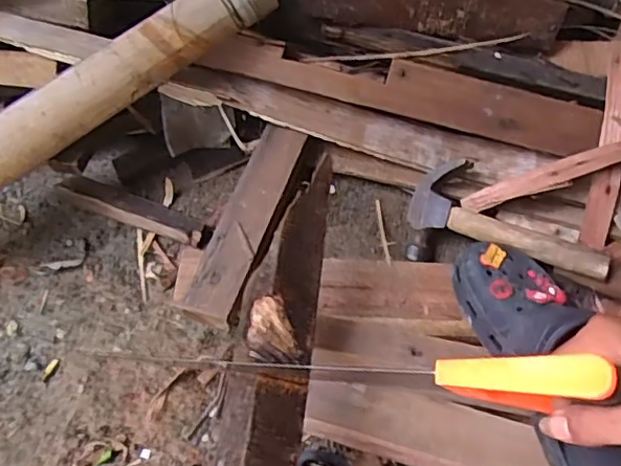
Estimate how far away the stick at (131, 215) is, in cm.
71.1
